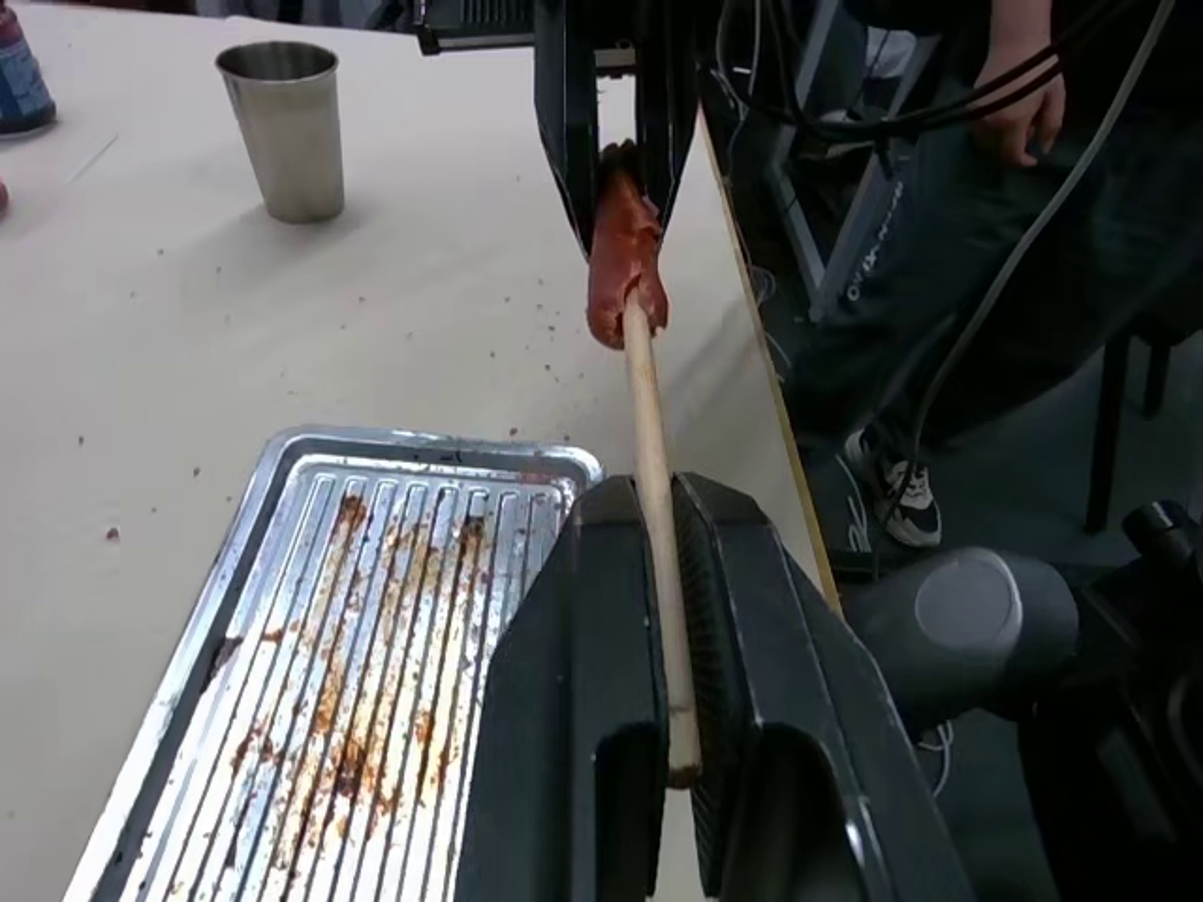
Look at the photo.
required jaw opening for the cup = 5.1 cm
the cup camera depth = 39.1 cm
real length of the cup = 9.6 cm
